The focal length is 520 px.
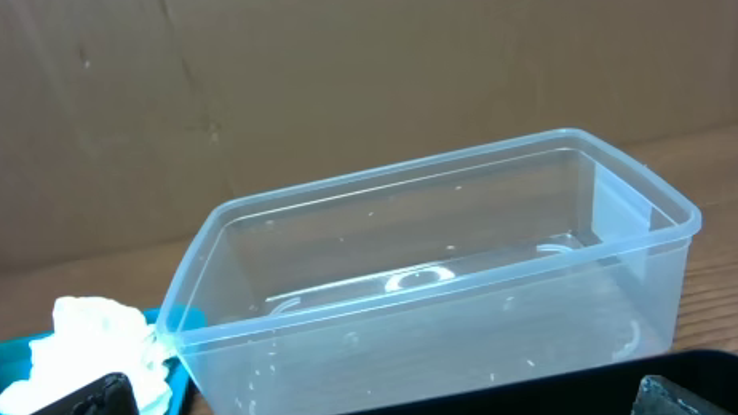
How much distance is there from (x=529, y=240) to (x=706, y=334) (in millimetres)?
165

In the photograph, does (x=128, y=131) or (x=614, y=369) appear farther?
(x=128, y=131)

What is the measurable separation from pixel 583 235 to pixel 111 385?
42.1 cm

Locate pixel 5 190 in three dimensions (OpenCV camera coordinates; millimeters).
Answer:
(-430, -20, 620)

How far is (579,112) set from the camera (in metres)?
0.601

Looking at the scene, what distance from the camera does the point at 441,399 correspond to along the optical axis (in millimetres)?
275

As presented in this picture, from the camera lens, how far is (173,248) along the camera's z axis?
0.633 meters

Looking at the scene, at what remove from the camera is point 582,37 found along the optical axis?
1.850 feet

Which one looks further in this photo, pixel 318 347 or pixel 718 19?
pixel 718 19

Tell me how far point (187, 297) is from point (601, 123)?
1.652ft

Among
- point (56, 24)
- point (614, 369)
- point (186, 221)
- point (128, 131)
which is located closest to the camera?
point (614, 369)

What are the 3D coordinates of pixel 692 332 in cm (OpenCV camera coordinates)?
(21.3, 8.2, 33.1)

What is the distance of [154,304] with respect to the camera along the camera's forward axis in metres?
0.520

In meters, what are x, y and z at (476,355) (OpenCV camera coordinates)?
(0.064, 0.087, 0.303)

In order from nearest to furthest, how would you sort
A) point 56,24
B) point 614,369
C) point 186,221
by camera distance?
point 614,369 < point 56,24 < point 186,221

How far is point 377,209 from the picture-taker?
446 millimetres

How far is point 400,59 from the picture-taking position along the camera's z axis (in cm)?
56.9

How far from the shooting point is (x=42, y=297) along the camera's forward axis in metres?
0.588

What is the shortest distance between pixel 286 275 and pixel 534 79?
1.156 feet

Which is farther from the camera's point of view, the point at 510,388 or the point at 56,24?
the point at 56,24

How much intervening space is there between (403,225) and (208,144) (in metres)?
0.276

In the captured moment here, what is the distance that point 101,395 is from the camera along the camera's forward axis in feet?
0.279

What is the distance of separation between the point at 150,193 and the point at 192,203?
4.9cm
